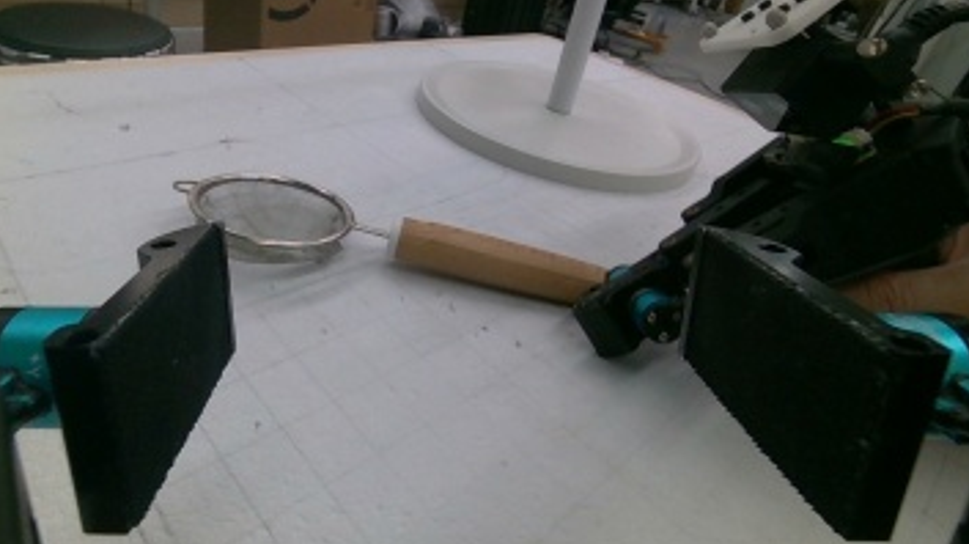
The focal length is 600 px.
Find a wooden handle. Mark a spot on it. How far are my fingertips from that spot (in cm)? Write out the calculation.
Where the fingertips would meet: pixel (451, 270), depth ≈ 11.4 cm
Wooden handle: pixel (484, 259), depth ≈ 25.3 cm
Forward = object depth - fingertip depth = 25.3 - 11.4 = 13.9 cm
Right of the fingertips ≈ 2.6 cm
Down from the fingertips ≈ 0.5 cm
Distance = sqrt(forward^2 + right^2 + down^2) = sqrt(13.9^2 + 2.6^2 + 0.5^2) = 14.1 cm
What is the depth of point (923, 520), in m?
0.19
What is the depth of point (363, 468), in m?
0.17
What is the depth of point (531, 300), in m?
0.26
